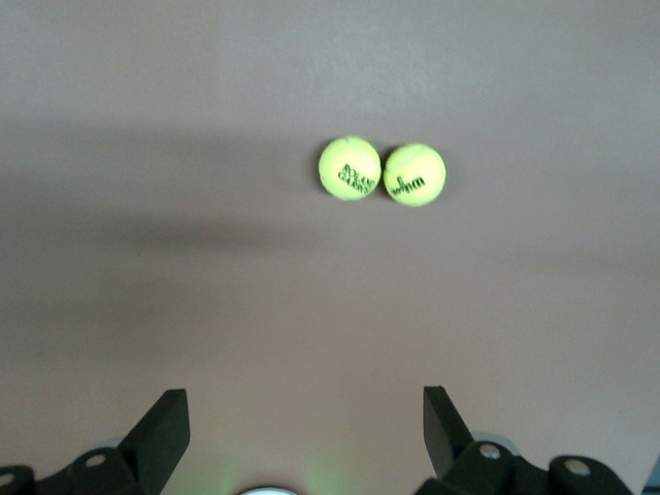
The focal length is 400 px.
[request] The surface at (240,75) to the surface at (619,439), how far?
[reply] About 809 millimetres.
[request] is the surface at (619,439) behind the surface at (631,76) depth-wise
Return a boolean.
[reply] True
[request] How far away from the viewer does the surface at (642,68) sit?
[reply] About 463 millimetres.
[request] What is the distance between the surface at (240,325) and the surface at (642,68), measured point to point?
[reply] About 578 millimetres.
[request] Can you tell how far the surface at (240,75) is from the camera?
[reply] About 423 millimetres.
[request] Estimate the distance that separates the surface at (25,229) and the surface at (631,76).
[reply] About 727 millimetres.
